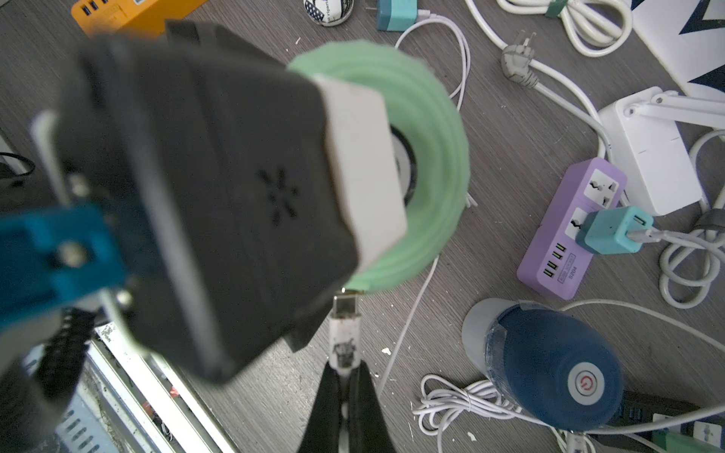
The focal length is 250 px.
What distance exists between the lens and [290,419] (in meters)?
0.288

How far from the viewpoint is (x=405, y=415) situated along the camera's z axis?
29.2 centimetres

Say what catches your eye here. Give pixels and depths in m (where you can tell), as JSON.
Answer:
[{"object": "white plug", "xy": [345, 325]}, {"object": "blue grinder", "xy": [549, 365], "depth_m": 0.195}]

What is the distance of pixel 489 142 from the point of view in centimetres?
31.9

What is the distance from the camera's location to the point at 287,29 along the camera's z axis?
318mm

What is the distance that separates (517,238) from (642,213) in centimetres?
10.5

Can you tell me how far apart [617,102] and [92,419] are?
0.693 m

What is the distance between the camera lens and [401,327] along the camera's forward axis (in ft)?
0.980

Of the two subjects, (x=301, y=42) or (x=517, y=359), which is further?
(x=301, y=42)

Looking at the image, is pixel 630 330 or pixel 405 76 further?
pixel 630 330

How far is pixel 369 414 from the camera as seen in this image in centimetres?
6.9

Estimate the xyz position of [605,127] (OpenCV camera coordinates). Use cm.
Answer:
(32.6, -11.9, 32.1)

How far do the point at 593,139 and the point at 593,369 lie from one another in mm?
276

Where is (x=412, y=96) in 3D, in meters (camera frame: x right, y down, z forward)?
(0.019, -0.036, 0.075)

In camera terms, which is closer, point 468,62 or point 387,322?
point 387,322

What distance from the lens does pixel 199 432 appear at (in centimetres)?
28.3

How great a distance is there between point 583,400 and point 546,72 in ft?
1.115

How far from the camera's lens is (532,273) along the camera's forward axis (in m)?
0.288
